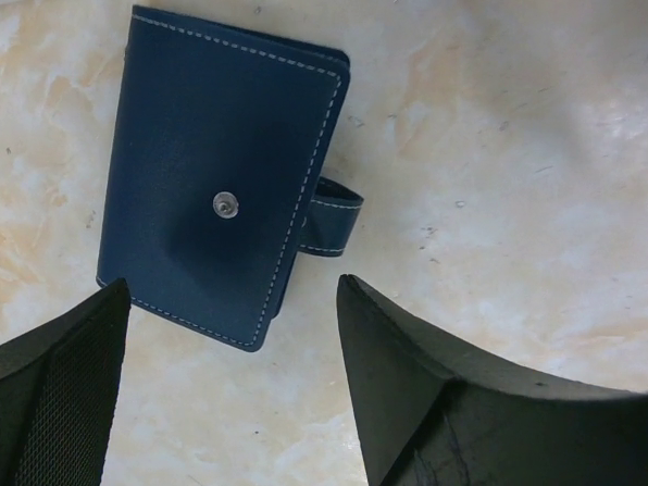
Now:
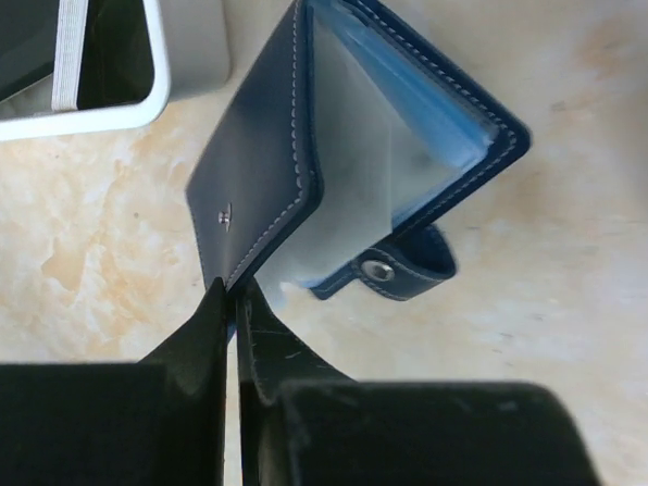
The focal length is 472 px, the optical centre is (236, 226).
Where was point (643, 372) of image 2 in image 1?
[552, 245]
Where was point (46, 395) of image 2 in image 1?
on the gripper
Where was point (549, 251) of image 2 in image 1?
[466, 133]
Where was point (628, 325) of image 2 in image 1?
[539, 200]
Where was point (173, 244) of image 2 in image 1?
[58, 180]
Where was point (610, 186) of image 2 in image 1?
[519, 56]
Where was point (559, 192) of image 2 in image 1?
[472, 68]
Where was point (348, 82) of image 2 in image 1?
out of view
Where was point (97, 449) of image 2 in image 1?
on the gripper
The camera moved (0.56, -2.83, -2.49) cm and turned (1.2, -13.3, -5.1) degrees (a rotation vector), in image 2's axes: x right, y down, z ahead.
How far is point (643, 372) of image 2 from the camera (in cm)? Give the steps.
Match in image 1: (552, 245)
Lens distortion: small
Without the rotation = (552, 245) rotated by (-1.2, 13.3, 5.1) degrees = (740, 300)
Parallax in x = 740 - 643 = 97 px
Pixels from centre = 740 - 236 = 504 px
Depth = (focal length × move right - pixels from centre × move ahead) / parallax = (472 × 0.56 - 504 × (-2.49)) / 97 = (264.32 - (-1254.96)) / 97 = 1519.28 / 97 = 15.7 cm
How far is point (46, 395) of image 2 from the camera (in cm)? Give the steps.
Match in image 1: it moves with the camera, so can't triangulate
Estimated depth ≈ 3.4 cm
